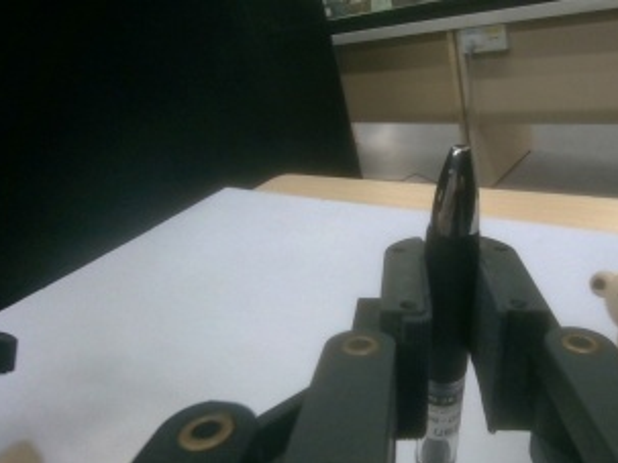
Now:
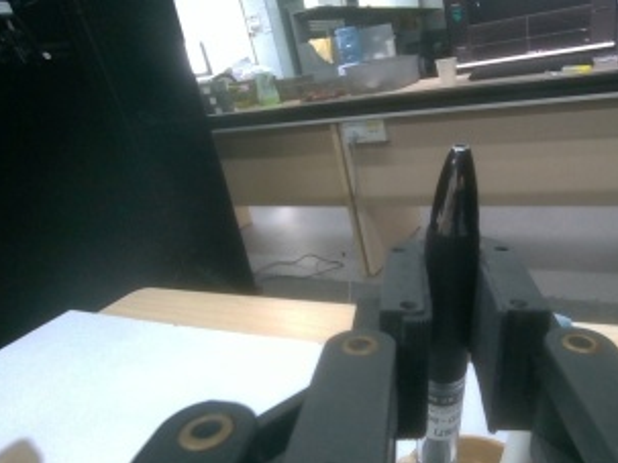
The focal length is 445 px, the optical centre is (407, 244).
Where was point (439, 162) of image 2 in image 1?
[564, 72]
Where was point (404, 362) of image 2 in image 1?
on the gripper
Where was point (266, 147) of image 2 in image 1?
[379, 60]
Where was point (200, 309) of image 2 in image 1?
[341, 191]
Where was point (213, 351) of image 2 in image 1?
[363, 222]
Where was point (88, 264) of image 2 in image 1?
[225, 164]
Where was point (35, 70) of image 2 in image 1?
out of view
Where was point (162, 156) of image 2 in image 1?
[285, 63]
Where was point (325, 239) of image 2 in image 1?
[430, 160]
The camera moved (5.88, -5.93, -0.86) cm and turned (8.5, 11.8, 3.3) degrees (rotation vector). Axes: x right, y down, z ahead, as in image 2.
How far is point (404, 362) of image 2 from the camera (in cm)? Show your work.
Same point in image 1: it moves with the camera, so can't triangulate
Depth ≈ 7.4 cm
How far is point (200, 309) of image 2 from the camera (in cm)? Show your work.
Same point in image 1: (341, 191)
Lens distortion: small
With the camera's turn undone = (341, 191) rotated by (-8.5, -11.8, -3.3) degrees = (242, 263)
Disparity in y = 263 - 309 = -46 px
Pixels from centre = 263 - 244 = 19 px
Depth = (focal length · move down - pixels from centre · move ahead) / disparity = (445 · (-5.93) - 19 · (-0.86)) / (-46) = (-2638.85 - (-16.34)) / (-46) = -2622.51 / (-46) = 57.0 cm
